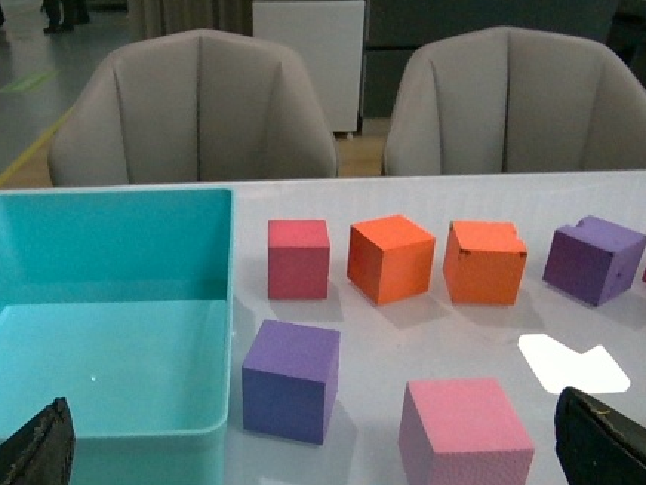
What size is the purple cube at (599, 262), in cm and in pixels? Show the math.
Actual size ≈ 8.2 cm
Opposite edges: (552, 245), (634, 275)
Size in pixels = √((634 - 552)² + (275 - 245)²) = 87 px
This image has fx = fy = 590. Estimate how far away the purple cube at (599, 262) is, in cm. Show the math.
Distance = focal length · actual size / size in pixels = 590 · 8.2 / 87 = 55.6 cm
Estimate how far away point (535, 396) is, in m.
0.47
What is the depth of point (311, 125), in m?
0.95
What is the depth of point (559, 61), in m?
1.01
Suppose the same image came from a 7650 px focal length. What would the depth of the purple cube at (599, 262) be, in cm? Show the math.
Distance = focal length · actual size / size in pixels = 7650 · 8.2 / 87 = 721.0 cm
